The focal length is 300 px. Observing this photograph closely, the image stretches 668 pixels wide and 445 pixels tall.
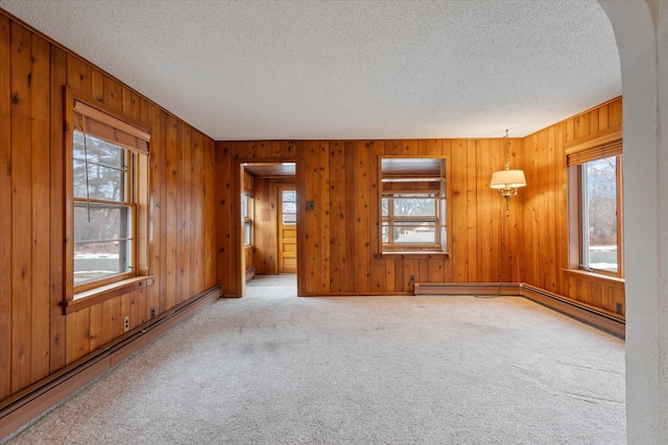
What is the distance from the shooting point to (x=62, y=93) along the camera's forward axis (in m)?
2.06

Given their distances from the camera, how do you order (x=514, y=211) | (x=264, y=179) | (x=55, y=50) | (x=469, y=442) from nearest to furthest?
(x=469, y=442) → (x=55, y=50) → (x=514, y=211) → (x=264, y=179)

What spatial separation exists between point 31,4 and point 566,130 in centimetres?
483

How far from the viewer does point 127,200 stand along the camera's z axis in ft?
9.34

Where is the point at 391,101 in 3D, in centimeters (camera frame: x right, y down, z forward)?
(58, -121, 304)

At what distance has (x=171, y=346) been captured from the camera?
9.06 feet

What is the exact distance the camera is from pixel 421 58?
88.0 inches

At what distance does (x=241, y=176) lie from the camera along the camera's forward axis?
15.1 ft

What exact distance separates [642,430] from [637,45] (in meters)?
1.04

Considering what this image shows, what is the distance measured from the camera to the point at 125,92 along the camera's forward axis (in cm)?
267

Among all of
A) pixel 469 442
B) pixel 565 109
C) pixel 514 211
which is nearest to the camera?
pixel 469 442

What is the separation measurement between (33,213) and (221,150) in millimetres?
2907

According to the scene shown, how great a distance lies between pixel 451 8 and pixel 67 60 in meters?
2.54

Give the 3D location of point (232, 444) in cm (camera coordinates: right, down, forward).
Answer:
(-52, 113, 154)

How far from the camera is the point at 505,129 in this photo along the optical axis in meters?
4.03

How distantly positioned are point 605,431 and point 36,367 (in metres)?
3.28

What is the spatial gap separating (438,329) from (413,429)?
1.63m

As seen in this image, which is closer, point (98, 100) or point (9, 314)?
point (9, 314)

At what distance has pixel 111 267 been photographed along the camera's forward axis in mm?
2672

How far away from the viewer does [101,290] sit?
2.39 meters

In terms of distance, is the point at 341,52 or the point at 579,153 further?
the point at 579,153

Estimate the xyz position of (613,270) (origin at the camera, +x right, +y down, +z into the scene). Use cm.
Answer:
(300, 52, 328)

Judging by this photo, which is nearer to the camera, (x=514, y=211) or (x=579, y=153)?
(x=579, y=153)
